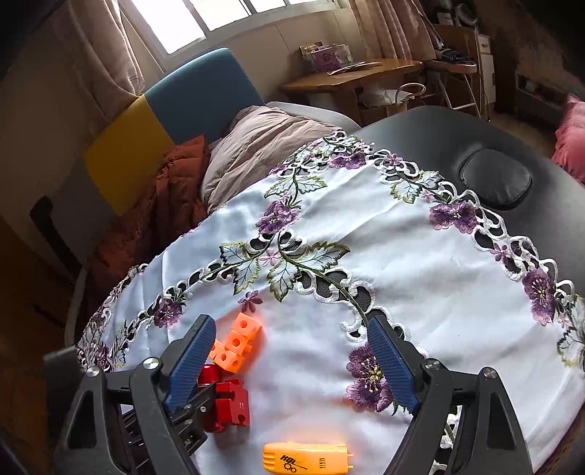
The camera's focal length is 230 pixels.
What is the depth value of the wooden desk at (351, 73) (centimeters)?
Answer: 63.6
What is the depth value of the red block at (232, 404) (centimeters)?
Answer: 15.5
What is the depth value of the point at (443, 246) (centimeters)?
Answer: 18.8
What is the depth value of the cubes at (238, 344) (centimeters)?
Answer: 20.3
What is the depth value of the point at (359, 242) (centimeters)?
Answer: 23.3
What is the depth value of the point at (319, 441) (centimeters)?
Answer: 13.4
